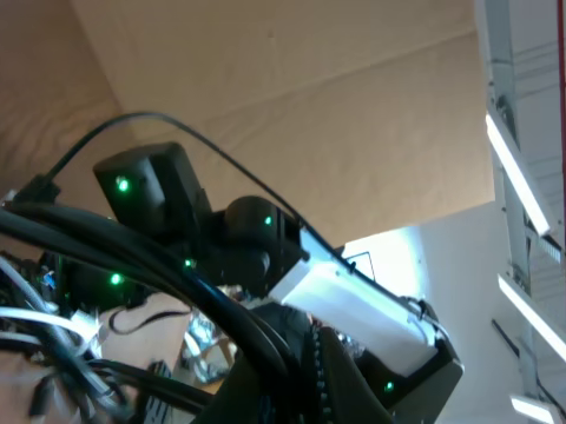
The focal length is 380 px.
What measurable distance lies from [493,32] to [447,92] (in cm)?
265.1

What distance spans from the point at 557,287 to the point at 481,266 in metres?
0.69

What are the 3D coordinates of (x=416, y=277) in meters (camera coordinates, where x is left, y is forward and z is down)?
(-1.439, 4.057, 0.702)

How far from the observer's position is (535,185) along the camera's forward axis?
9.581 feet

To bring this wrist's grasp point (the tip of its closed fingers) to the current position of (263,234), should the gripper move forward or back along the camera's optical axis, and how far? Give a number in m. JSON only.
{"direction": "forward", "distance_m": 0.234}

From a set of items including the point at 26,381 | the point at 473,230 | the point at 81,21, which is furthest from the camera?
the point at 473,230

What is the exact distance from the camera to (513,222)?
359.7 cm

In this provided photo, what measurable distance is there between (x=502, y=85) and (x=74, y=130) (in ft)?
10.61

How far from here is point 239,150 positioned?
2.933 ft

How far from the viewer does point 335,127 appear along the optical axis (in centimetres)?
86.9

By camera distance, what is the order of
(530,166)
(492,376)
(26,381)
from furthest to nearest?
(492,376) > (530,166) > (26,381)

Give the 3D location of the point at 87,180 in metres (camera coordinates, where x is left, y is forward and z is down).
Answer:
(0.330, 0.660, -0.053)

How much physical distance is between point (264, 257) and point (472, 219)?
391.6 cm

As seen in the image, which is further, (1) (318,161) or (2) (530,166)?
(2) (530,166)

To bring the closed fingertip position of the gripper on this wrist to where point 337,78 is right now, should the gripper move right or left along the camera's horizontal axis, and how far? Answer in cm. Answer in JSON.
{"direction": "right", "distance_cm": 11.7}

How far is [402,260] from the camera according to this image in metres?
3.98

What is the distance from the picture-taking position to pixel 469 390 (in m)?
4.62

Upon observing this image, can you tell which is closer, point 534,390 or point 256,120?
point 256,120

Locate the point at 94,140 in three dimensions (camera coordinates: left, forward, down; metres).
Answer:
(0.345, 0.714, -0.131)

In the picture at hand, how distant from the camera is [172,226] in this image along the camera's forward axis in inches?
12.57

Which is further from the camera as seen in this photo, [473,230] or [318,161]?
[473,230]

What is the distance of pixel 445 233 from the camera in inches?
150.93

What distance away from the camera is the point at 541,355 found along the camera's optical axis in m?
4.01

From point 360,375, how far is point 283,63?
82.3cm

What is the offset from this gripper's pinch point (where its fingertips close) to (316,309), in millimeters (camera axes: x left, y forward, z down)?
(-29, 260, 56)

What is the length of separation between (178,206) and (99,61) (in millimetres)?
664

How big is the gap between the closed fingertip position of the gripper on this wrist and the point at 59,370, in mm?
277
